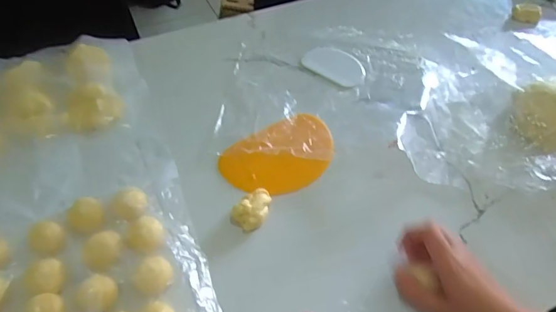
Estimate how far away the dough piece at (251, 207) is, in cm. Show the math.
Endpoints: (233, 223), (267, 191)
Physical size ≈ 5.4 cm
Size in the image = √((267 - 233)² + (223 - 191)²) = 47 px
Focal length ≈ 420 px
Depth = focal length × physical size / size in the image = 420 × 5.4 / 47 = 48.3 cm
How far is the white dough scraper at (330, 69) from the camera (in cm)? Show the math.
Endpoints: (305, 53), (364, 82)
Physical size ≈ 10.1 cm
Size in the image = √((364 - 305)² + (82 - 53)²) = 66 px
Depth = focal length × physical size / size in the image = 420 × 10.1 / 66 = 64.3 cm
